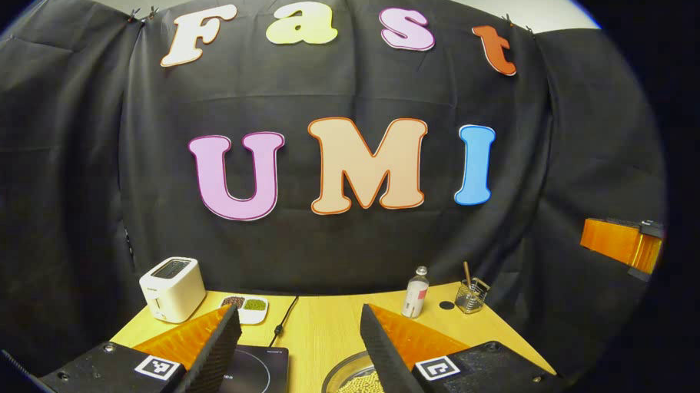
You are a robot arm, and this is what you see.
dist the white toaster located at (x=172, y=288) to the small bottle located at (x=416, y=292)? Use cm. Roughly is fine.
67

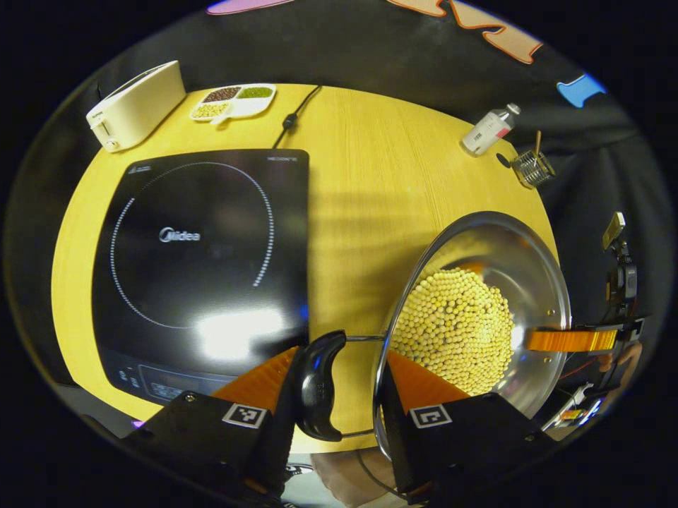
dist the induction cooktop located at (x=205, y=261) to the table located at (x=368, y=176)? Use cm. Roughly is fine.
26

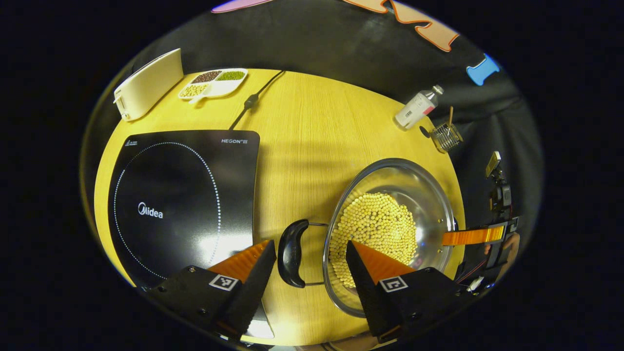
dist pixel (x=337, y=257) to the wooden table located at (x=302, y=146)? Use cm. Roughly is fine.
20

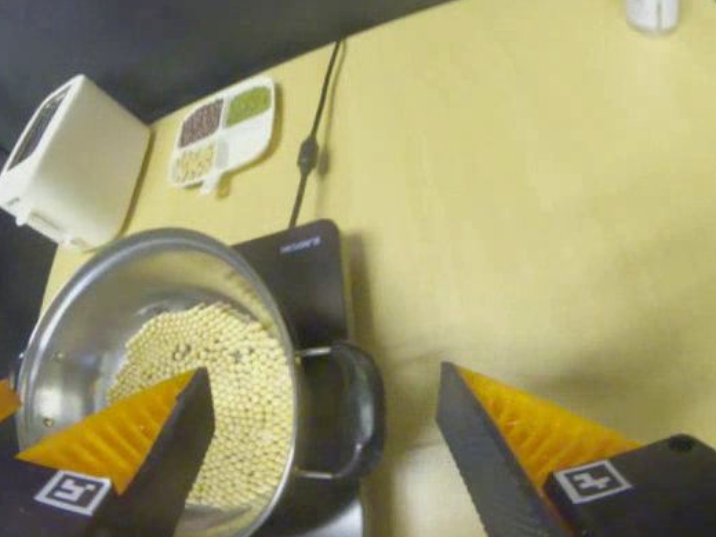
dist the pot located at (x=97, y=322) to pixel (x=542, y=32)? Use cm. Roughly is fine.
56

